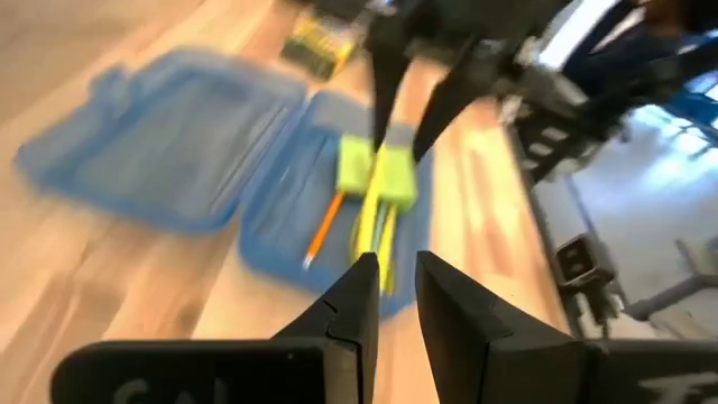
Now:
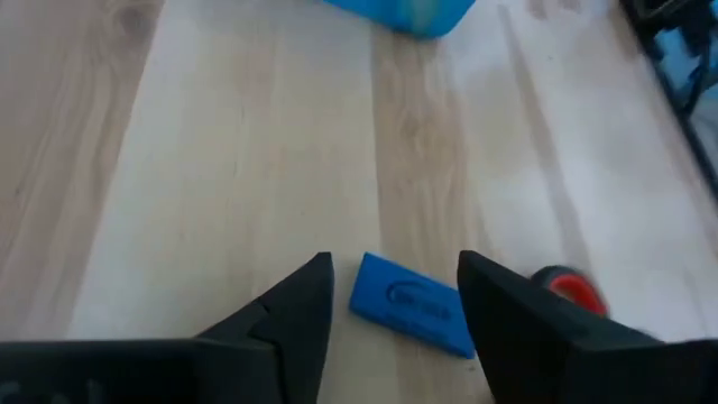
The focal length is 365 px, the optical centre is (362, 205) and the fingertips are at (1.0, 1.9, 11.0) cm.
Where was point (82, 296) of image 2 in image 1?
out of view
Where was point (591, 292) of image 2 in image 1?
out of view
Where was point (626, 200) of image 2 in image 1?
out of view
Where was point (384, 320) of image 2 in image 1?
out of view
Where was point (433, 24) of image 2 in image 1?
[393, 299]
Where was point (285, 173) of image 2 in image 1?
out of view
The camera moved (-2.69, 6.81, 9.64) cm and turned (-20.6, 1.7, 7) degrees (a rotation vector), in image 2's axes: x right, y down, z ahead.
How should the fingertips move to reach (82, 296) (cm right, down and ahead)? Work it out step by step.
Match in image 1: out of view, so can't triangulate
Depth by eye ≈ 9.6 cm
Right of the camera = (x - centre x) * depth / focal length = (82 - 362) * 9.6 / 365 = -7.4 cm
Down from the camera = (y - centre y) * depth / focal length = (296 - 205) * 9.6 / 365 = 2.4 cm
From the fingertips = (right, down, depth) - fingertips = (-7.4, 2.4, 9.6) - (1.0, 1.9, 11.0) = (-8.4, 0.5, -1.4) cm
Between the fingers? no
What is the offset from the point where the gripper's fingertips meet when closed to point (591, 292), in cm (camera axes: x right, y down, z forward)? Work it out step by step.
Match in image 1: out of view, so can't triangulate
Depth by eye ≈ 15.0 cm
Right of the camera = (x - centre x) * depth / focal length = (591 - 362) * 15.0 / 365 = 9.4 cm
Down from the camera = (y - centre y) * depth / focal length = (292 - 205) * 15.0 / 365 = 3.6 cm
From the fingertips = (right, down, depth) - fingertips = (9.4, 3.6, 15.0) - (1.0, 1.9, 11.0) = (8.4, 1.7, 4.0) cm
Between the fingers? no
